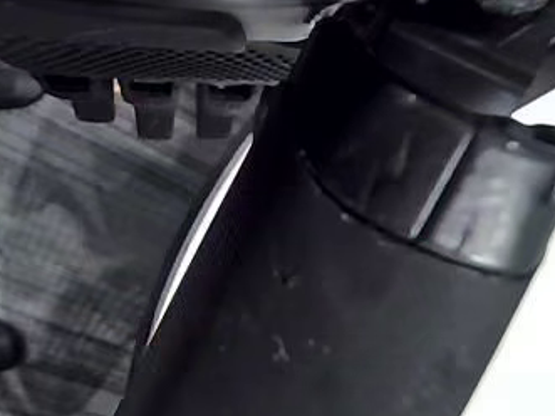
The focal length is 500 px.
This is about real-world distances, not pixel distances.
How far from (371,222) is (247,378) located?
23 mm

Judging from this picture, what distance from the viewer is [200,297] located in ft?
0.20

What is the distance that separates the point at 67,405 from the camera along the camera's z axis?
2.196 feet

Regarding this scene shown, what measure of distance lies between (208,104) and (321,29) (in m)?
0.07

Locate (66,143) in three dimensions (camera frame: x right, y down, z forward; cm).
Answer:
(-25.3, -7.7, 57.5)

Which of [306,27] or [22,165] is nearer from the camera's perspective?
[306,27]

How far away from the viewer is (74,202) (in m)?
0.60

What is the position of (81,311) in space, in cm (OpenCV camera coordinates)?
(-26.1, 13.9, 64.1)

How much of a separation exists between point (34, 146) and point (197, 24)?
1.891ft

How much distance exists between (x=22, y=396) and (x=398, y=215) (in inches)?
28.67

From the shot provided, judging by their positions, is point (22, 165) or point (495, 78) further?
point (22, 165)

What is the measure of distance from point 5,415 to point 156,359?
28.40 inches

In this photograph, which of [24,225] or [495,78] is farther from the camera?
[24,225]

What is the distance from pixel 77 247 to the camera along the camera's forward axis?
2.020 ft

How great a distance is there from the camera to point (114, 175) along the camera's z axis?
1.998 feet

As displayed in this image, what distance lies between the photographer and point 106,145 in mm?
594

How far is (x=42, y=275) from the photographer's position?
0.61 meters

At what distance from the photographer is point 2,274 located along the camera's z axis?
58.6 cm

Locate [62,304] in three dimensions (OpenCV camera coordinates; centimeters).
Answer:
(-28.1, 12.8, 62.7)

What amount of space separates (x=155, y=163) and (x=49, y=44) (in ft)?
1.86

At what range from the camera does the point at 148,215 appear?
0.64 meters
